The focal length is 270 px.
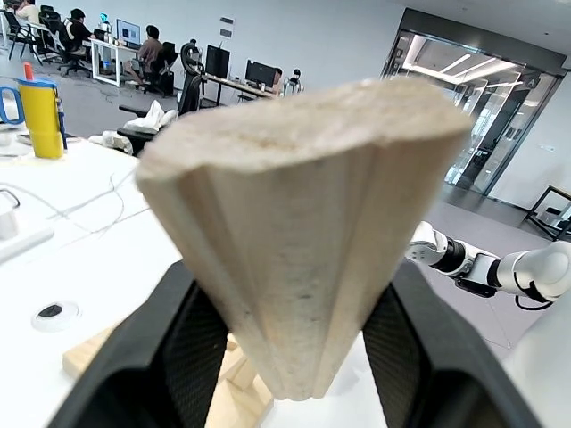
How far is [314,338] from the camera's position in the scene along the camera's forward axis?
0.254ft

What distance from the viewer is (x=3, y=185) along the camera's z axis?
62.2 cm

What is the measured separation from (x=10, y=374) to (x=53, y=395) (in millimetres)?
62

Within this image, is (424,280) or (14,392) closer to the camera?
(424,280)

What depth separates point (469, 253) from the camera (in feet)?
1.602

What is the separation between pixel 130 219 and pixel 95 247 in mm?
119

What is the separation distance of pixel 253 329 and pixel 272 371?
0.033 metres

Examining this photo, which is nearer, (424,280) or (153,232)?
(424,280)

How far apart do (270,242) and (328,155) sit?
1.9cm

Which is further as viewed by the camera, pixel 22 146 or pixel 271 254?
pixel 22 146

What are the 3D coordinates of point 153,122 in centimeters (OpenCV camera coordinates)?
(-76.6, -62.3, 151.3)

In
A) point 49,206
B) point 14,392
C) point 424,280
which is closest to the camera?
point 424,280

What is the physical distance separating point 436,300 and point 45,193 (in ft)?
2.779

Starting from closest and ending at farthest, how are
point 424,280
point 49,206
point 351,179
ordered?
point 351,179 → point 424,280 → point 49,206

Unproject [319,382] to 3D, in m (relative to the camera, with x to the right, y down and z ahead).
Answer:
(0.012, 0.061, 0.110)

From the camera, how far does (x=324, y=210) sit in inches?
1.82

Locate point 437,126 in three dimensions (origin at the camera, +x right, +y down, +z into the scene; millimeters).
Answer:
(21, -16, 40)

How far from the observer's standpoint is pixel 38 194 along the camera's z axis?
62.7 cm

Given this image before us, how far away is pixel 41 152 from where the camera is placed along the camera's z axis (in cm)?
77.2

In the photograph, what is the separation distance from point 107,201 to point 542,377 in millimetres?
868

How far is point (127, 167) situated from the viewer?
2.838ft

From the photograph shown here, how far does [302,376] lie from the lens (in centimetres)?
10.1

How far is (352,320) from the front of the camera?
7.4 centimetres
